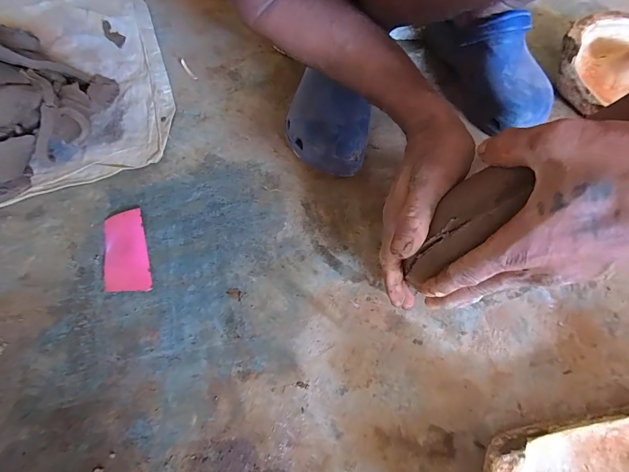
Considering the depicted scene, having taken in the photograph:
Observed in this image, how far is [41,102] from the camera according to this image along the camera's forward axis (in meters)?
0.396

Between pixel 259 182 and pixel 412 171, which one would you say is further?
pixel 259 182

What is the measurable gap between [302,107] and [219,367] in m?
0.319

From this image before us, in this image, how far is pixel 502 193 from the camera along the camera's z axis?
20.2 centimetres

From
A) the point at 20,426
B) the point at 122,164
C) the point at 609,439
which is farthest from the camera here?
the point at 122,164

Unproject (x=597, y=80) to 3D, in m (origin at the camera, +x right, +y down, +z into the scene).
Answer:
(0.412, -0.227, 0.466)

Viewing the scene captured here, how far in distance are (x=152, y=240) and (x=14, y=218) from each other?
178mm

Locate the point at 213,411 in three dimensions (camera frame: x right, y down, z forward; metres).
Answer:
(-0.095, 0.165, 0.302)

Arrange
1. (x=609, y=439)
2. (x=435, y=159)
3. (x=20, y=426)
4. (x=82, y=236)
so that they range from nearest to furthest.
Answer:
(x=435, y=159), (x=609, y=439), (x=20, y=426), (x=82, y=236)

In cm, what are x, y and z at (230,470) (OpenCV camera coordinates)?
(-7.3, 20.5, 28.1)

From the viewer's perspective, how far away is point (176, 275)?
361 millimetres

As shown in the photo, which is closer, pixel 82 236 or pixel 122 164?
pixel 82 236

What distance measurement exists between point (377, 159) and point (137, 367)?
376 mm

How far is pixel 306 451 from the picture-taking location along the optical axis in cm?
28.7

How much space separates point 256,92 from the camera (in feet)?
1.603

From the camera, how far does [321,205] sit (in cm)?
40.4

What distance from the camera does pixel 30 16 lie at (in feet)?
1.768

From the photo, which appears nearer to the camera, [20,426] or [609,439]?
[609,439]

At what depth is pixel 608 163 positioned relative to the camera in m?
0.153

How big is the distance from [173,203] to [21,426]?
26.0 cm

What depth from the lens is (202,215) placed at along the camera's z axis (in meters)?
0.397

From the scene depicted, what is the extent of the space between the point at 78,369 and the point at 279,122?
37.6cm

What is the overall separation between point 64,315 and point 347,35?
0.403 m
